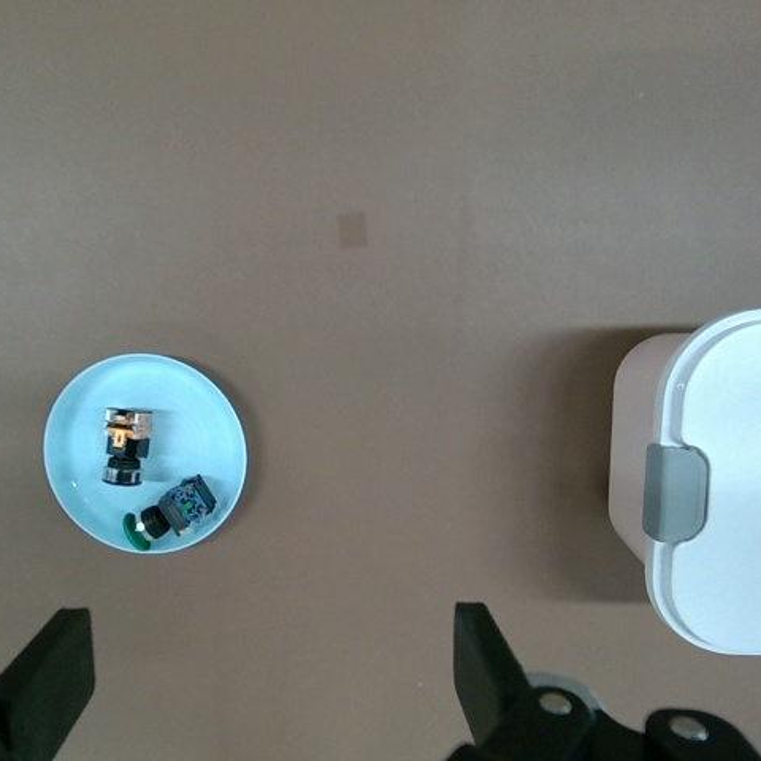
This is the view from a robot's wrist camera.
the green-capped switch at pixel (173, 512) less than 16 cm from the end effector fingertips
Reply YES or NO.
NO.
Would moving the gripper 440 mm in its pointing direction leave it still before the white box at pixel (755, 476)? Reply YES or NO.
NO.
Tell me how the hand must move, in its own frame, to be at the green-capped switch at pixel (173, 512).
Move the gripper 0.117 m to the left, 0.083 m down and 0.375 m forward.
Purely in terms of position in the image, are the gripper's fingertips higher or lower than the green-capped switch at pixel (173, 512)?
The gripper's fingertips are lower in the image.
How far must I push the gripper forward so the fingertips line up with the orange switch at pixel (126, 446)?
Something like 0.364 m.
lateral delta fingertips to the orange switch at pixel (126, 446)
Maybe 0.154 m to the left.
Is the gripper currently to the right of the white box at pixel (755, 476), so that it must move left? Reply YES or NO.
NO.
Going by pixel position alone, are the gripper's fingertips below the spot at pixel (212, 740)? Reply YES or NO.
NO.
